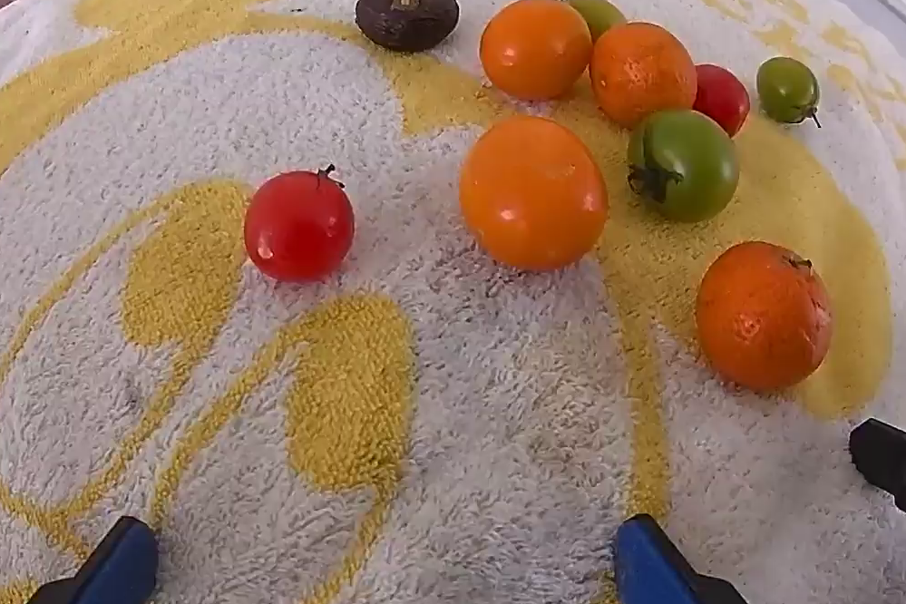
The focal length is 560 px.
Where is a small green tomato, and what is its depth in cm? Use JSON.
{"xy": [786, 90], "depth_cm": 16.2}
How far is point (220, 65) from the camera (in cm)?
18.7
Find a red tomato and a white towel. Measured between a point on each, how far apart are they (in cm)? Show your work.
Red tomato: pixel (297, 225), depth ~ 12.4 cm
White towel: pixel (477, 589), depth ~ 10.5 cm
Difference in the image plane ~ 8.6 cm
Depth difference = 12.4 - 10.5 = 1.9 cm
Distance = sqrt(difference in the image plane**2 + depth difference**2) = sqrt(8.6**2 + 1.9**2) = 8.8 cm
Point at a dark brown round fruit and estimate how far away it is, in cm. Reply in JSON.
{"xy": [405, 12], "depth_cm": 17.2}
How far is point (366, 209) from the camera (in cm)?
15.1
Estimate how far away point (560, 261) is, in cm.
12.8
